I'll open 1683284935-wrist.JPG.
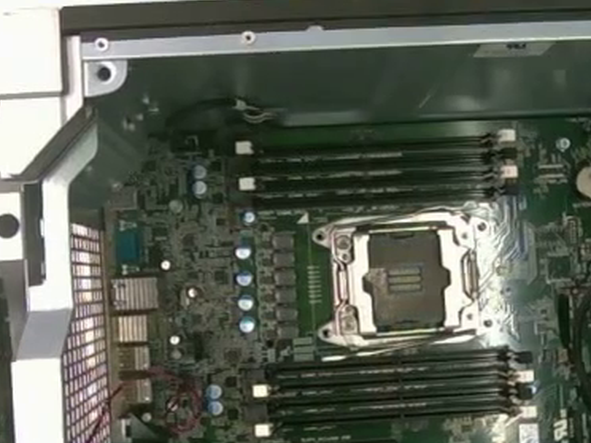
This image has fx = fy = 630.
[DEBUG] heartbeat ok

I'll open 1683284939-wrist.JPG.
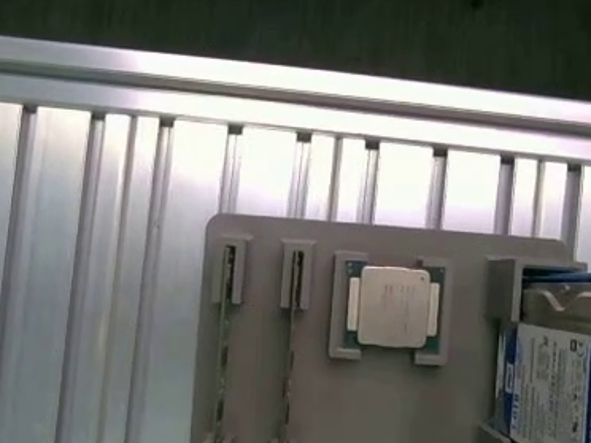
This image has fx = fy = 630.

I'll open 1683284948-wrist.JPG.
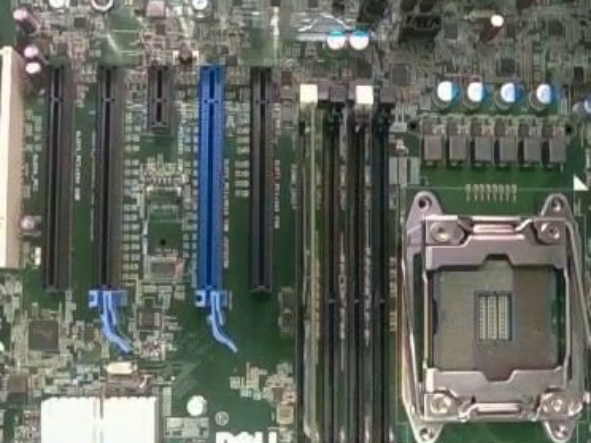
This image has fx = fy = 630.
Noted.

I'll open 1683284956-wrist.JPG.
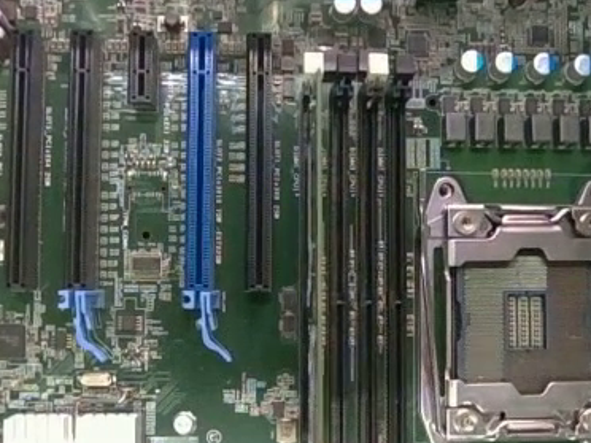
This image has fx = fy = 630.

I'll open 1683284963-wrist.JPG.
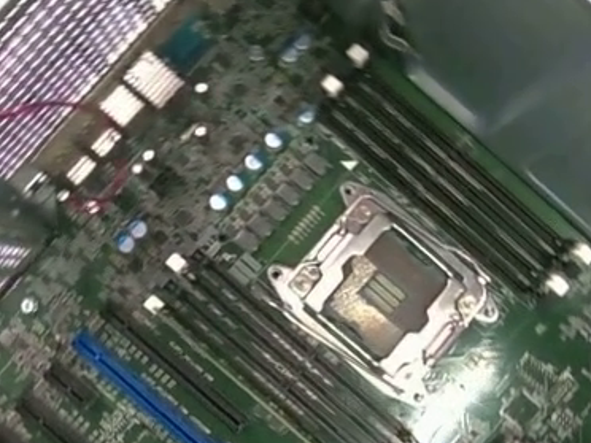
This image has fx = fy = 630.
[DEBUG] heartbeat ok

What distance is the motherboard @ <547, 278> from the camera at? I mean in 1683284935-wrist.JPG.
364 millimetres
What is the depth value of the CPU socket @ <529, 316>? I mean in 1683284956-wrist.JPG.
221 millimetres
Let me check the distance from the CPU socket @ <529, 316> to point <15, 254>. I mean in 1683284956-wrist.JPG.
181 millimetres
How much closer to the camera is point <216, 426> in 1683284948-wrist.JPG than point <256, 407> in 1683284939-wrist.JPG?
96 millimetres
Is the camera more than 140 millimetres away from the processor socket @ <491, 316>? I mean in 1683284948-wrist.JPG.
yep
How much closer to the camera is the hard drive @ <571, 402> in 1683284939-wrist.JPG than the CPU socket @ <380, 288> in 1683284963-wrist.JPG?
58 millimetres
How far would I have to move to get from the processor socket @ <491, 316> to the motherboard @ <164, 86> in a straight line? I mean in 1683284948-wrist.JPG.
162 millimetres
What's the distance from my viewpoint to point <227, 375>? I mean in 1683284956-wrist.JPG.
216 millimetres
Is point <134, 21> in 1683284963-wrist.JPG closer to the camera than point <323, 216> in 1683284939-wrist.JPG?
yep
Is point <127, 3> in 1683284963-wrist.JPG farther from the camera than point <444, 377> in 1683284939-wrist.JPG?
nope
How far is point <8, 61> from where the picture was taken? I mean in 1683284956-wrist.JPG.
226 millimetres
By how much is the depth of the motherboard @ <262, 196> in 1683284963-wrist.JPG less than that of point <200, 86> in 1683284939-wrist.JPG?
54 millimetres
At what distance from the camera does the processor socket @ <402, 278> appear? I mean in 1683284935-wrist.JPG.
359 millimetres
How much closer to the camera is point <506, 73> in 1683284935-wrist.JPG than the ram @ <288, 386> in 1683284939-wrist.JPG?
47 millimetres
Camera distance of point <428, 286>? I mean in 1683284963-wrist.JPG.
313 millimetres
